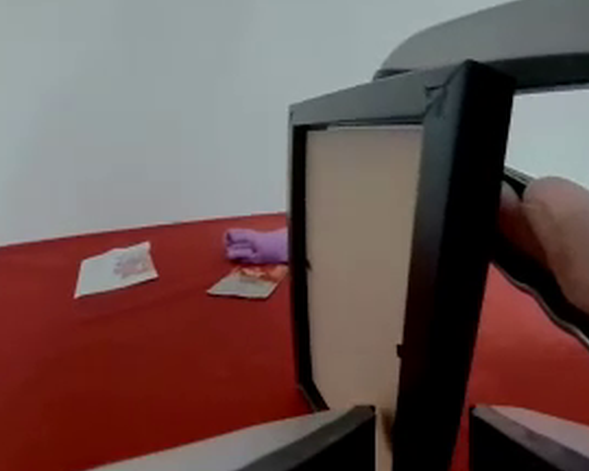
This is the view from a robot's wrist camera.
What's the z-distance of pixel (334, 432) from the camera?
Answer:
Roughly 6.5 centimeters
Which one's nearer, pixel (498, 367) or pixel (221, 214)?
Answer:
Pixel (498, 367)
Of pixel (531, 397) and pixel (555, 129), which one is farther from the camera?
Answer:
Pixel (555, 129)
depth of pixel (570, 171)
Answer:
Roughly 91.0 centimeters
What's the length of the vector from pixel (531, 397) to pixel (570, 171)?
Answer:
Roughly 120.3 centimeters
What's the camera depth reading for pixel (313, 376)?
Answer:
Roughly 16.7 centimeters
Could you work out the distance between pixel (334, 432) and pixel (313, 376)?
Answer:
Roughly 10.6 centimeters
